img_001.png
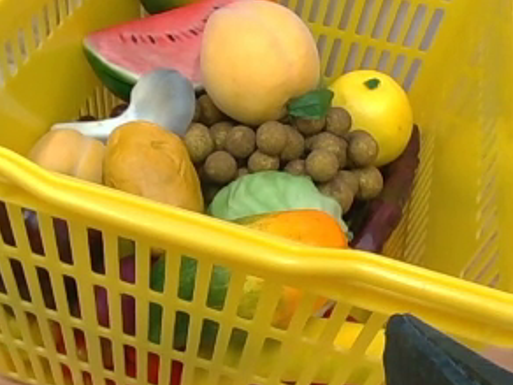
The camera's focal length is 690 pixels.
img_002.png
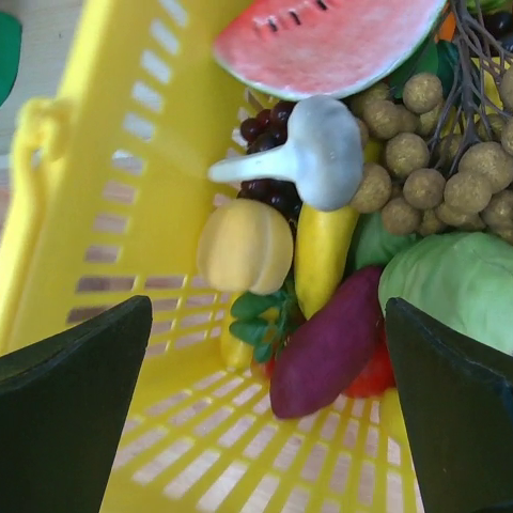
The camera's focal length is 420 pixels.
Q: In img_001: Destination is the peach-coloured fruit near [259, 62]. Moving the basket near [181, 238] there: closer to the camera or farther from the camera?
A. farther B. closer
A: A
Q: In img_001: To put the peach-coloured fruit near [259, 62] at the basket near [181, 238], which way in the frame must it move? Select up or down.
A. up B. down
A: B
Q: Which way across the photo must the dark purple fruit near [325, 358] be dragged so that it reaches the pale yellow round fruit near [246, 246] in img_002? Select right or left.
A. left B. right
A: A
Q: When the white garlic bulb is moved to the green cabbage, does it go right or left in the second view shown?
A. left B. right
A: B
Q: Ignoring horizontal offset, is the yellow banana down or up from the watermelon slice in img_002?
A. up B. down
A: B
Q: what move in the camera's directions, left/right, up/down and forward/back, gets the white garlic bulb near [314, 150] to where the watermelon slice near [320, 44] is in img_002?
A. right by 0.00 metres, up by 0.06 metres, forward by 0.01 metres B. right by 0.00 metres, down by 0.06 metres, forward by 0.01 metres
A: A
